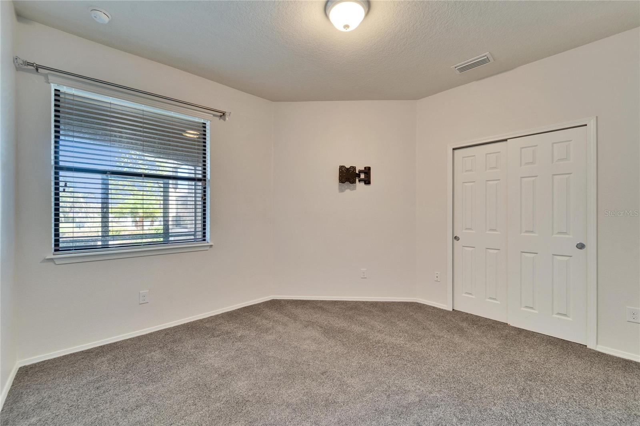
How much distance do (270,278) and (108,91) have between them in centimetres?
265

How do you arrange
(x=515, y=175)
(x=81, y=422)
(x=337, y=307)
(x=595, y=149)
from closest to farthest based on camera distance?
(x=81, y=422), (x=595, y=149), (x=515, y=175), (x=337, y=307)

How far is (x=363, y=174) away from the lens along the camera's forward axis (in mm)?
3695

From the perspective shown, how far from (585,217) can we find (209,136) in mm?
3771

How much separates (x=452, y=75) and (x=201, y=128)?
2791 mm

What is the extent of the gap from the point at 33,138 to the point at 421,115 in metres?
3.87

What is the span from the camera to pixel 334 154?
374cm

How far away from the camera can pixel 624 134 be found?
88.9 inches

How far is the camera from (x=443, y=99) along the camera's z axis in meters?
3.40

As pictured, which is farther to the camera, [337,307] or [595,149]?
[337,307]

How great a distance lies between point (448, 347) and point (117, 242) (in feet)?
10.1

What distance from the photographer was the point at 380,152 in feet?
12.1

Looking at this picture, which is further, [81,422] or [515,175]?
[515,175]

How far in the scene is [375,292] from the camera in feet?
12.1

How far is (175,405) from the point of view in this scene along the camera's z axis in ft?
5.47

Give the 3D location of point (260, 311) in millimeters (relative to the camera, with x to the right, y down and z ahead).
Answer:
(-699, 1157, 3258)

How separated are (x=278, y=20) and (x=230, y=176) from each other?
1756 millimetres

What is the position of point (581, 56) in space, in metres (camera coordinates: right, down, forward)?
(2.29, -1.37, 2.44)

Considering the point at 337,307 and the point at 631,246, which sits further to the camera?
the point at 337,307

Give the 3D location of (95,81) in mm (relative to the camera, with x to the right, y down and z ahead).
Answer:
(-1918, -1124, 2377)

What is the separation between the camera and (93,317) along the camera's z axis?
7.86ft

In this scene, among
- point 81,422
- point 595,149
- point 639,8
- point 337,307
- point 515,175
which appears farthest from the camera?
point 337,307

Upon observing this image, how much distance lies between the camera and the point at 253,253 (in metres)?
3.60
